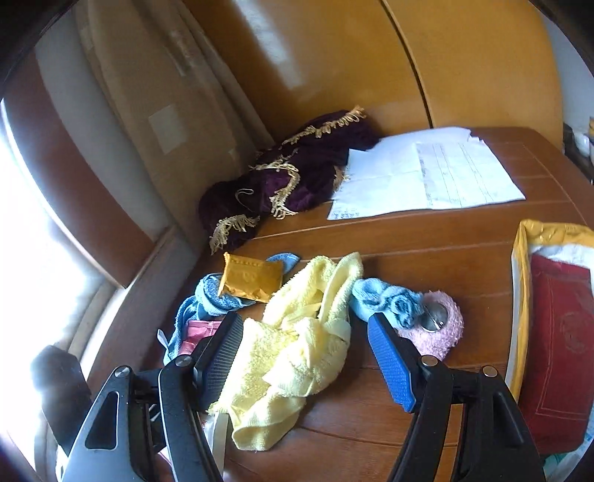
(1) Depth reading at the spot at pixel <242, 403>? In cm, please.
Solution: It's 16.4 centimetres away.
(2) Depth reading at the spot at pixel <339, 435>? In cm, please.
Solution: About 13.8 centimetres.
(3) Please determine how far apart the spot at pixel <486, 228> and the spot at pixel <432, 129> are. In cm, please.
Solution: roughly 32.6 centimetres
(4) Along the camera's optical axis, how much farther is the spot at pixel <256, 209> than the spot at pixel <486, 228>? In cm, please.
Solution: I'd say 22.0 centimetres.
